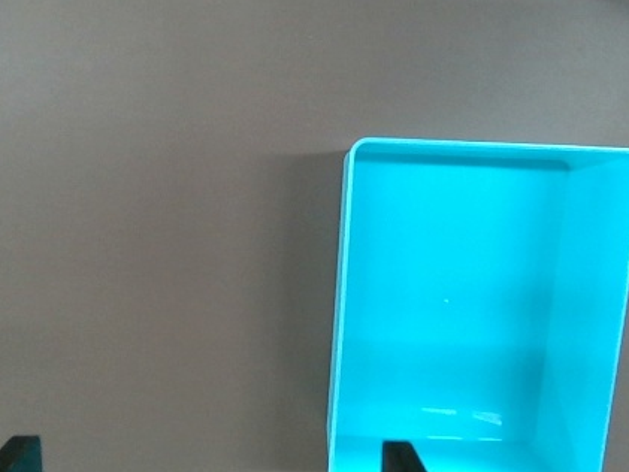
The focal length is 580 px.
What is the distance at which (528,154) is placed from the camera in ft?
1.806

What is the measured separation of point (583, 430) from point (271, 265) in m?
0.331

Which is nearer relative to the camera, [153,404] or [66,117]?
[66,117]

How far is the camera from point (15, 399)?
58.2cm

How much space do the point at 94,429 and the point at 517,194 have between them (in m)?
0.500

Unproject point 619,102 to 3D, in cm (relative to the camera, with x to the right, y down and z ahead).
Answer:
(29.2, -12.9, 58.9)

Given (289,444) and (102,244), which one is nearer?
(102,244)

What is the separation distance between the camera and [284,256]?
1.916 feet

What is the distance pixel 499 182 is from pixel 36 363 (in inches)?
20.02

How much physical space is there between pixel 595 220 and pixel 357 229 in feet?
0.711

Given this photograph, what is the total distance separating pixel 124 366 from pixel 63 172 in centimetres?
21.0

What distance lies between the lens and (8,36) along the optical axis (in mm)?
526

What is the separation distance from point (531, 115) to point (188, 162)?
0.336 metres

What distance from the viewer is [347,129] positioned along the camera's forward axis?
1.870ft

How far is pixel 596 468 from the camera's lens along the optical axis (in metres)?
0.540

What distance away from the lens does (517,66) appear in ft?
1.888

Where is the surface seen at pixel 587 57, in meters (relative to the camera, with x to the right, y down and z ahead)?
(0.259, -0.171, 0.580)

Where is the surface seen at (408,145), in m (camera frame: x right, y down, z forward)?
(0.078, -0.076, 0.500)

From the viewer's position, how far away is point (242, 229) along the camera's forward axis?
57.6 cm

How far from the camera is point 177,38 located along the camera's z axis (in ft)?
1.778

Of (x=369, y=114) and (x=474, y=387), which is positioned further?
(x=474, y=387)
